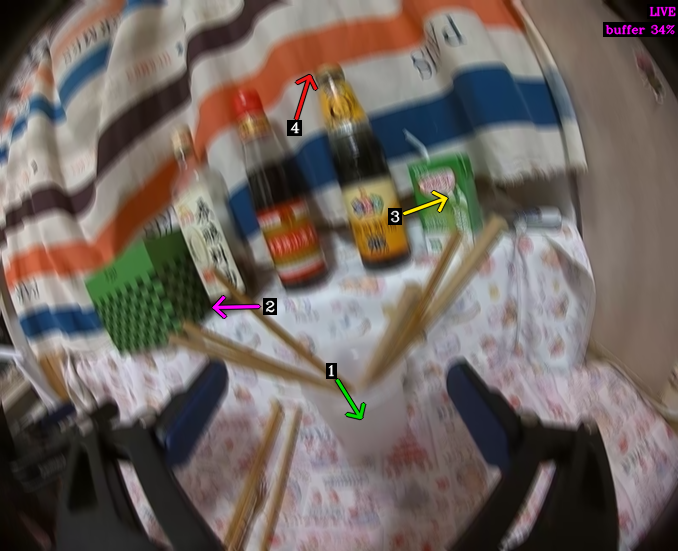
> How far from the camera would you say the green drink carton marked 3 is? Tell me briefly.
I'd say 25.1cm.
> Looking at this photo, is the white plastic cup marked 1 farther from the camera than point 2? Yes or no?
No
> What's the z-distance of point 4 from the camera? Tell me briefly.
22.9cm, roughly.
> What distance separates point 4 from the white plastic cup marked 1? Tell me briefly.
About 35.7cm, straight-line.
